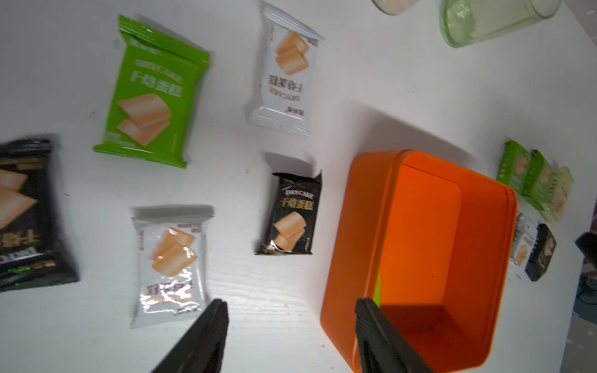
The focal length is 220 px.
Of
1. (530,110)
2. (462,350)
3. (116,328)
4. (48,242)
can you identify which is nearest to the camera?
(48,242)

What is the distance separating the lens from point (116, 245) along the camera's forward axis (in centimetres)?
15.1

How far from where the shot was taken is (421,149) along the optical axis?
263 mm

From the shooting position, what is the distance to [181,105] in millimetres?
149

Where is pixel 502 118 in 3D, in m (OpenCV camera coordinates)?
(0.300, -0.094, 0.325)

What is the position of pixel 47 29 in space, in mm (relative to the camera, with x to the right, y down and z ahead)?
(-155, -91, 129)

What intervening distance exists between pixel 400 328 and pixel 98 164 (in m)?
0.34

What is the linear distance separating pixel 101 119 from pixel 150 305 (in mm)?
124

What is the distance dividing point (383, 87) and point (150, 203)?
0.24m

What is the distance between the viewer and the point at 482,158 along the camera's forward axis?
1.027 feet

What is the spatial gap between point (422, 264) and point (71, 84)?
363mm

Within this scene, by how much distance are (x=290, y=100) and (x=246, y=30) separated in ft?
0.21

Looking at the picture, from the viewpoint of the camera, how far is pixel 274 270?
200mm

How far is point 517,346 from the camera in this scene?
0.39 m

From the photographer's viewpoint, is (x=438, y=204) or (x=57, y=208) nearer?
(x=57, y=208)

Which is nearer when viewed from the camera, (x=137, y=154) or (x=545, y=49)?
(x=137, y=154)

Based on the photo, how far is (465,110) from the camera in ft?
0.95

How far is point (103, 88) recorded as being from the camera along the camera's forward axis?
0.466 feet

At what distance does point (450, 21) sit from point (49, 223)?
1.311ft

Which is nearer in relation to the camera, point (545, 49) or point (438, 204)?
point (438, 204)

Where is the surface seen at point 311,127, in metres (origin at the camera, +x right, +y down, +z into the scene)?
(0.012, -0.053, 0.206)

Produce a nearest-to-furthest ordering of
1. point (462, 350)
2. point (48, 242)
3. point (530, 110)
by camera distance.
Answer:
point (48, 242), point (462, 350), point (530, 110)

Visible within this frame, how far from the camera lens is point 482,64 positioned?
0.978 ft
